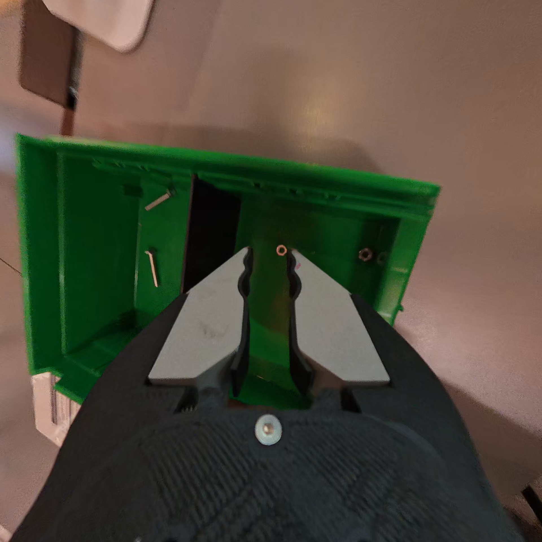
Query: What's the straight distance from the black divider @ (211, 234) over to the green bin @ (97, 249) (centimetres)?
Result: 14.0
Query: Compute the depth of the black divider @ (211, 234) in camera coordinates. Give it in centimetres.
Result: 18.9
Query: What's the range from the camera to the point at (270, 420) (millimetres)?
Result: 52
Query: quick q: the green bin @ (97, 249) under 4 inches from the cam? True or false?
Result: False
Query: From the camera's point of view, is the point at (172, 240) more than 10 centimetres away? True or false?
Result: True
